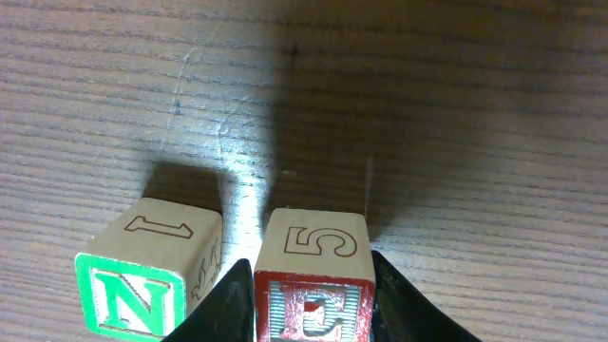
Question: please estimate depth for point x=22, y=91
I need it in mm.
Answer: Looks like 95 millimetres.

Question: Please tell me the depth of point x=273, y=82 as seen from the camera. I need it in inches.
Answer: 3.4 inches from the camera.

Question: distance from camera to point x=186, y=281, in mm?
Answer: Point x=186, y=281 sits about 82 millimetres away.

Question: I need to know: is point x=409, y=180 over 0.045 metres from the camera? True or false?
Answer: true

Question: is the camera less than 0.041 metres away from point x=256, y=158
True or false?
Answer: false

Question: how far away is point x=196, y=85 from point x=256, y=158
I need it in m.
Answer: The distance is about 0.028 metres.

